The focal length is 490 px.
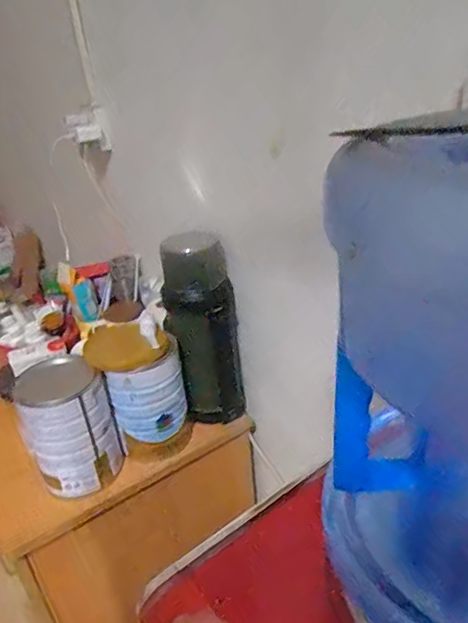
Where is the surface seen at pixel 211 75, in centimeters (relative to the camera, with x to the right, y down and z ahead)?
(-5.2, -54.9, 113.1)

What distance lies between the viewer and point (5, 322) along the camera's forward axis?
1.117 meters

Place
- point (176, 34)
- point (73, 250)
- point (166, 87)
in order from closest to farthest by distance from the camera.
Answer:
1. point (176, 34)
2. point (166, 87)
3. point (73, 250)

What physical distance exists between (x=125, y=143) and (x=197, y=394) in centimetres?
74.8

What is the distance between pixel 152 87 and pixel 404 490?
104.2 centimetres

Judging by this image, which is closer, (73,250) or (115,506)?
(115,506)

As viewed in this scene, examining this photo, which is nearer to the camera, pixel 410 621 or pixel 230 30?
pixel 410 621

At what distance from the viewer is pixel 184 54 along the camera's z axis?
102.6 cm

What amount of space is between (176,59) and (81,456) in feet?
2.705

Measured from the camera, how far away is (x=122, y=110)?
1.107 metres

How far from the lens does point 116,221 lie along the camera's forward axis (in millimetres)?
1524

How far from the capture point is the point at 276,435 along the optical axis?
46.15 inches

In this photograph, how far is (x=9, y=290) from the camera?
2.160 metres

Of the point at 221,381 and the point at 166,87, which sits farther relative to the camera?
the point at 166,87

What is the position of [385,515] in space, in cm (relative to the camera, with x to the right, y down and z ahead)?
(9.2, 12.4, 29.5)

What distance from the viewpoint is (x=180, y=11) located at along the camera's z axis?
910 mm

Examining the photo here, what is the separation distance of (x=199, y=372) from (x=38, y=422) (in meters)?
0.252

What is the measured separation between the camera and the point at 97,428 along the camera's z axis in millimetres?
727

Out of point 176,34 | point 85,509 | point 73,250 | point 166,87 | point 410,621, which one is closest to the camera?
point 410,621

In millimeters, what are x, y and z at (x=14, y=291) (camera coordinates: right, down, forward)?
(-966, -88, 2135)

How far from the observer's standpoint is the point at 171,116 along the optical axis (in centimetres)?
120.9

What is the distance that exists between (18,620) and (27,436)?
1182mm

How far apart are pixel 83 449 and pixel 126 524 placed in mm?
164
